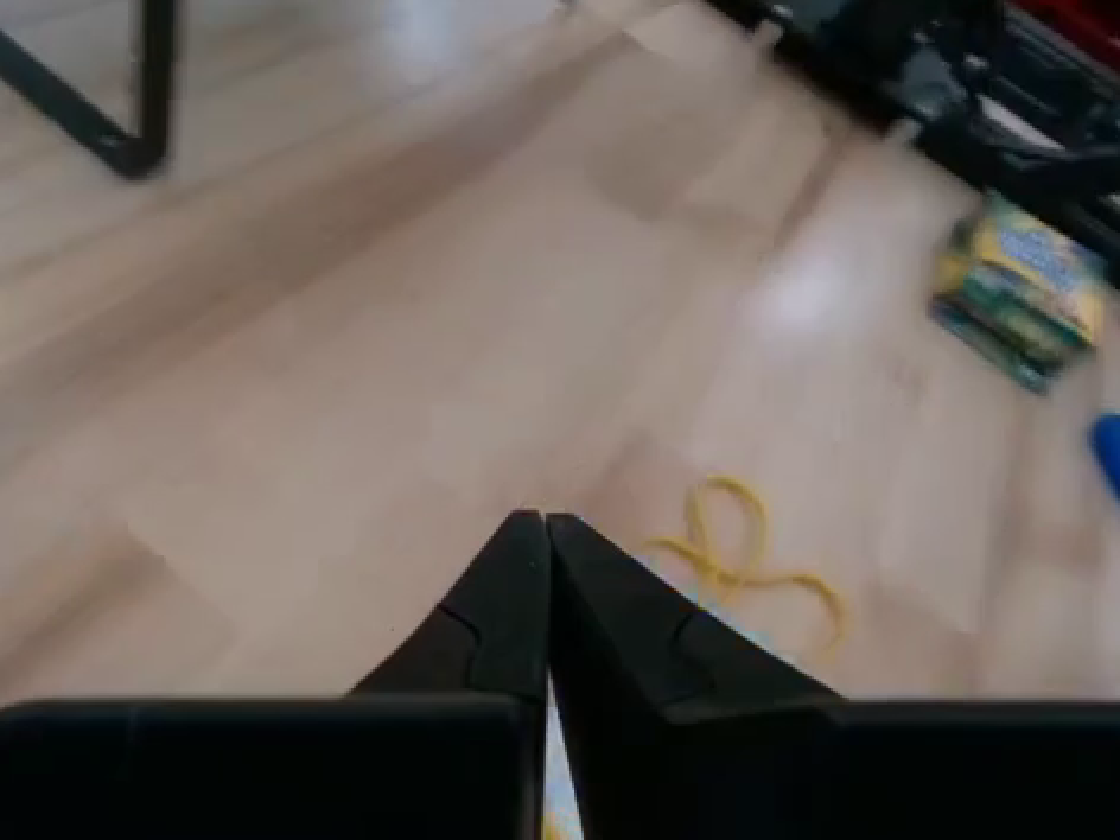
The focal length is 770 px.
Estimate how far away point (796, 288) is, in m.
0.35
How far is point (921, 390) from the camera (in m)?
0.34
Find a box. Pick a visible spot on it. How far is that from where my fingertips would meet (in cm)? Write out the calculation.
Where the fingertips would meet: at (547, 554), depth ~ 11.0 cm
Box: at (1021, 297), depth ~ 36.8 cm
Ahead = object depth - fingertip depth = 36.8 - 11.0 = 25.8 cm
Right of the fingertips ~ 25.4 cm
Down from the fingertips ~ -7.8 cm
Distance = sqrt(ahead**2 + right**2 + down**2) = sqrt(25.8**2 + 25.4**2 + (-7.8)**2) = 37.0 cm
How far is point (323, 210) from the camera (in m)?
0.27
